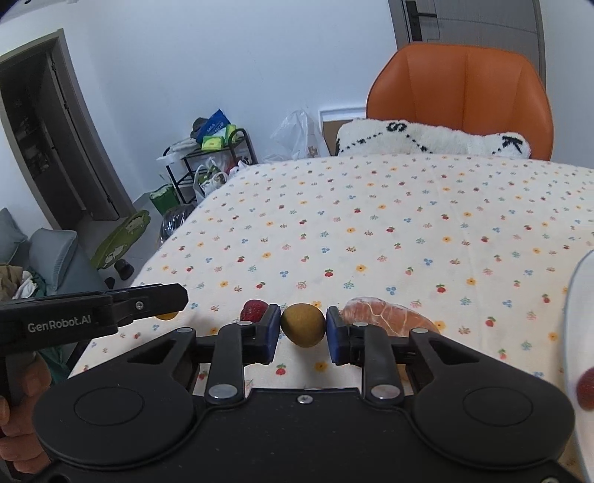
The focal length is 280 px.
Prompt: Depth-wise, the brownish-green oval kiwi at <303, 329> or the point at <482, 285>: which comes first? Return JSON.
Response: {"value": "brownish-green oval kiwi at <303, 329>"}

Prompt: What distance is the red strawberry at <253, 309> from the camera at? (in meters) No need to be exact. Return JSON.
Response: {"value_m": 0.18}

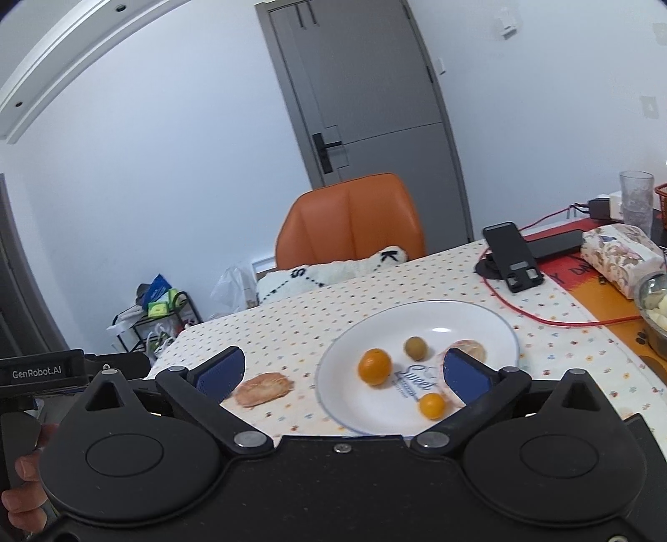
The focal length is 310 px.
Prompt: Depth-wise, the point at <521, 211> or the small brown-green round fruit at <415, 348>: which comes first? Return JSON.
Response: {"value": "small brown-green round fruit at <415, 348>"}

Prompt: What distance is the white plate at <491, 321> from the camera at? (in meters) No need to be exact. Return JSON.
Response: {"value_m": 0.31}

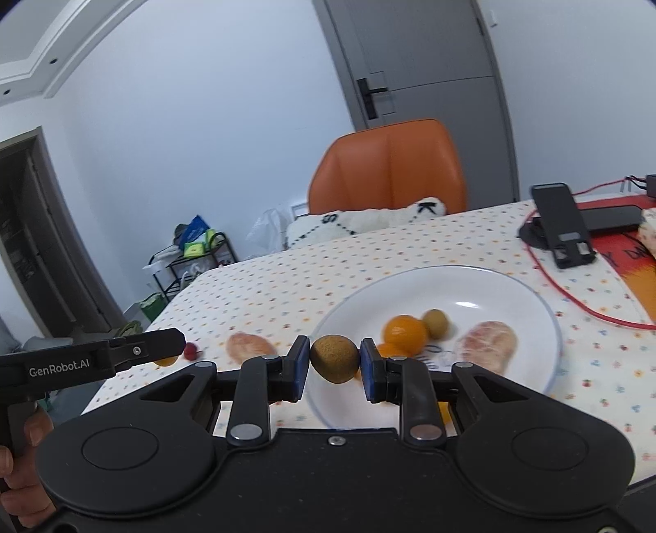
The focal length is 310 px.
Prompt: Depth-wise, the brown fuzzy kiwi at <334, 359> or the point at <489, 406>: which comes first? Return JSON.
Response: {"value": "point at <489, 406>"}

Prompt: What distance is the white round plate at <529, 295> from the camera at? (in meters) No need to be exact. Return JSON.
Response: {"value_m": 0.23}

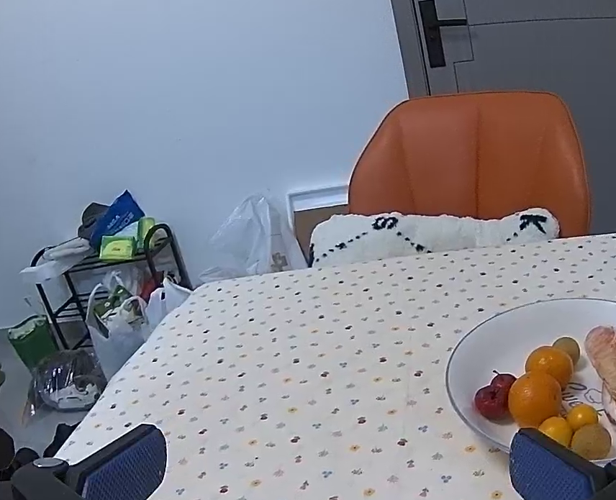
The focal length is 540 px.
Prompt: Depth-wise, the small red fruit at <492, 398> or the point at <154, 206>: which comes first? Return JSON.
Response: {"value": "small red fruit at <492, 398>"}

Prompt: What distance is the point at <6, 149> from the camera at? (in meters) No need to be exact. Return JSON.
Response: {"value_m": 2.15}

